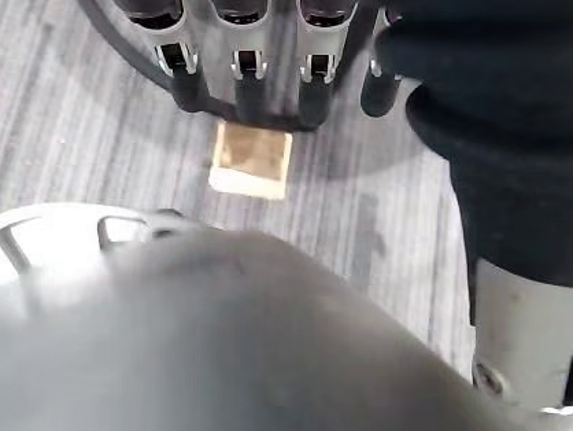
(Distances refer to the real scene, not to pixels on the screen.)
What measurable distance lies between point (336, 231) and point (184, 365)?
1.421 ft

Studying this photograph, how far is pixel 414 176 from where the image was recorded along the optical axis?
563 mm

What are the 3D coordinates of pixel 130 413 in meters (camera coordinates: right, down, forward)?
(-0.038, 0.049, 0.103)

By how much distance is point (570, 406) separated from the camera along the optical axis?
0.285 ft

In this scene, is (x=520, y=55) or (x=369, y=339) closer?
(x=520, y=55)

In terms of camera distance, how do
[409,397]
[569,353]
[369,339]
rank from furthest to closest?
[369,339] > [409,397] > [569,353]

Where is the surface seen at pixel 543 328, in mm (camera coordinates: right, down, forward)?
(47, 21, 75)

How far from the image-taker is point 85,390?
0.11 meters

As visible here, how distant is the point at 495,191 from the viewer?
65mm

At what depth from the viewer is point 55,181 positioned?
52.3 cm

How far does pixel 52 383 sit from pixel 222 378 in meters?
0.05

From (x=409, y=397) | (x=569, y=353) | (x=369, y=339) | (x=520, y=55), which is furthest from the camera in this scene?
(x=369, y=339)

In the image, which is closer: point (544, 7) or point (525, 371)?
point (544, 7)

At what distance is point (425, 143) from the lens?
71mm

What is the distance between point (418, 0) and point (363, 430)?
0.328 feet

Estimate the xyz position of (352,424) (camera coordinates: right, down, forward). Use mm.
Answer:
(18, 56, 109)

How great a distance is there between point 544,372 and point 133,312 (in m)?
0.12

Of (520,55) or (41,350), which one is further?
(41,350)

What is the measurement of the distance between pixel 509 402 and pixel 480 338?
1.9cm

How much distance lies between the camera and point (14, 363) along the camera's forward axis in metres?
0.12

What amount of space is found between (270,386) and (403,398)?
0.04 metres

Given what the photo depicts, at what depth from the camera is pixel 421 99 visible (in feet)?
0.23

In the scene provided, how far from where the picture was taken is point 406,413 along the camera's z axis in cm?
11.1
